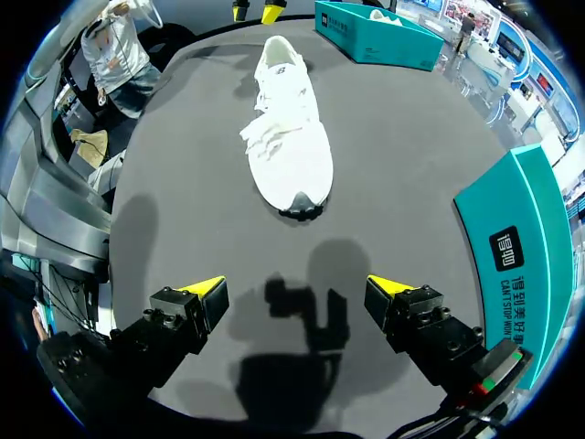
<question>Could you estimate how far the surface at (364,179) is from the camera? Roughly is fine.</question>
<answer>approximately 0.26 meters</answer>
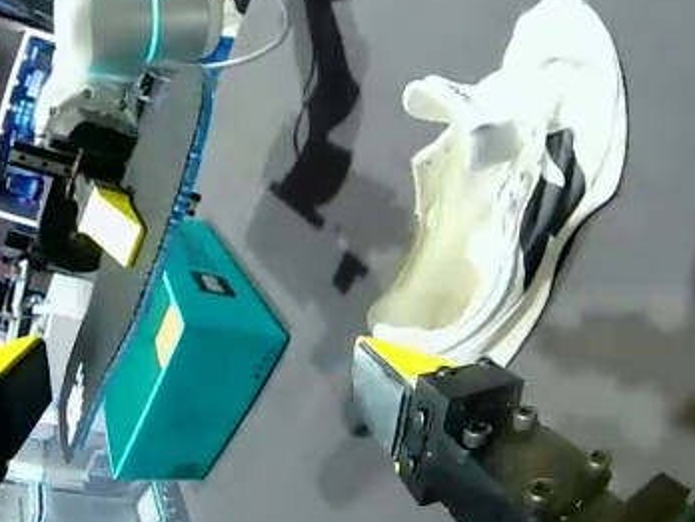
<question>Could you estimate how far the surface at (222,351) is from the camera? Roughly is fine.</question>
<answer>approximately 0.46 meters</answer>
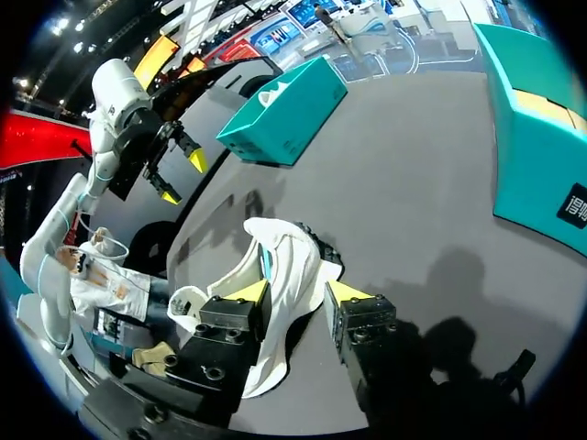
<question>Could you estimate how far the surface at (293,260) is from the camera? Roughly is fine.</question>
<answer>approximately 0.20 meters</answer>
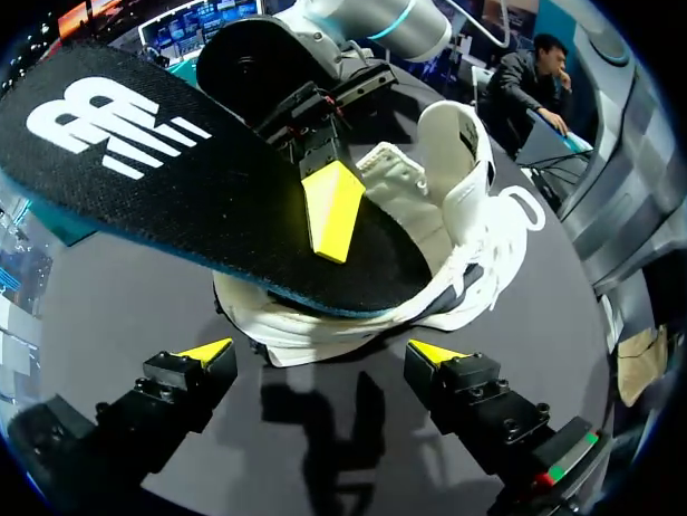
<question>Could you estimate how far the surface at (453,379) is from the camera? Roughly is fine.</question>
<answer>approximately 0.07 meters</answer>
